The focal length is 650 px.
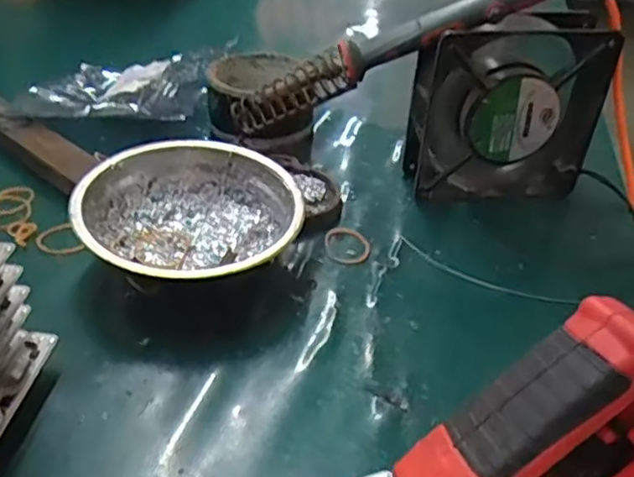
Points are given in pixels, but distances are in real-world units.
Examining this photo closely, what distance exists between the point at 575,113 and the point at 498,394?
0.30 m

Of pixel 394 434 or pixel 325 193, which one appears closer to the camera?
pixel 394 434

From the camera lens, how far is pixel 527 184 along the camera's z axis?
0.46 meters

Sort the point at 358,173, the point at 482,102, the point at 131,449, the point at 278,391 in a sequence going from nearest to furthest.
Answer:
the point at 131,449 < the point at 278,391 < the point at 482,102 < the point at 358,173

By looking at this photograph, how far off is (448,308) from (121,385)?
7.11 inches

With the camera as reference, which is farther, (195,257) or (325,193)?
(325,193)

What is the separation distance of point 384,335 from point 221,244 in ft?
0.35

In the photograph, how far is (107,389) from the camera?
0.31m

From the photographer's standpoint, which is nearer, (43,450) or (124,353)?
(43,450)

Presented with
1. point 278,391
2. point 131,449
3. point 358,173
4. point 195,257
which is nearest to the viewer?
point 131,449

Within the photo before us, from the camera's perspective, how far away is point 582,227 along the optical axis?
0.44m

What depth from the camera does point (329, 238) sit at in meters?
0.42

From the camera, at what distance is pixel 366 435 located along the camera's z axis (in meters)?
0.30

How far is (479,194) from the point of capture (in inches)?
18.19

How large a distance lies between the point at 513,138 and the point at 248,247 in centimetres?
19.2

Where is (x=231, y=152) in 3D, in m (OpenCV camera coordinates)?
(-0.056, -0.056, 0.421)

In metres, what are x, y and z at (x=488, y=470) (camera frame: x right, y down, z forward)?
(0.043, 0.059, 0.164)

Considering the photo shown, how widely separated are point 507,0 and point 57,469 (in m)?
0.36

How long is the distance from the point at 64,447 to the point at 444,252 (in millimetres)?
238

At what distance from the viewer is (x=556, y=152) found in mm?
446

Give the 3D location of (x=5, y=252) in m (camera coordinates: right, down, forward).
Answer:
(-0.136, 0.006, 0.283)

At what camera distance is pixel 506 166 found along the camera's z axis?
0.45 metres

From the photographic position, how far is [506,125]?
16.73 inches
